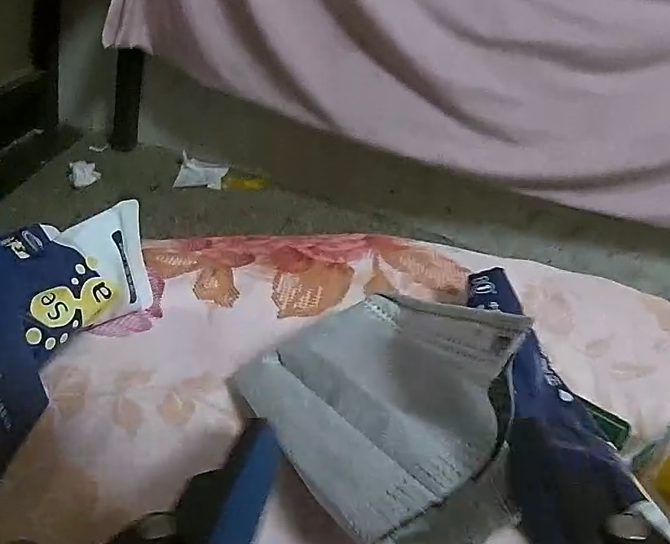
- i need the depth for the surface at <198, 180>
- 113.4 centimeters
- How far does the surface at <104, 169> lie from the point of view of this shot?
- 108.6 centimeters
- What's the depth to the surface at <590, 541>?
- 6.6 centimeters
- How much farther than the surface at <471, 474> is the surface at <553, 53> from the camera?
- 71.0 centimeters
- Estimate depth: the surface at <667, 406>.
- 20.7 centimeters
